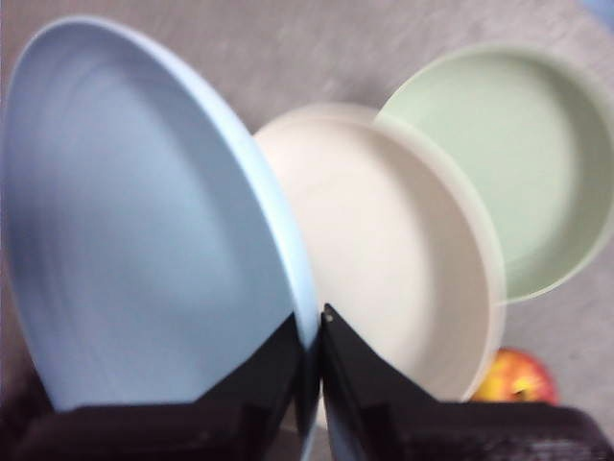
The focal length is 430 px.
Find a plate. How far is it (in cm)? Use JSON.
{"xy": [516, 117], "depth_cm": 34.0}
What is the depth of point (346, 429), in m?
0.085
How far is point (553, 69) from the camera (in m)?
0.318
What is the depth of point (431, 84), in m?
0.349
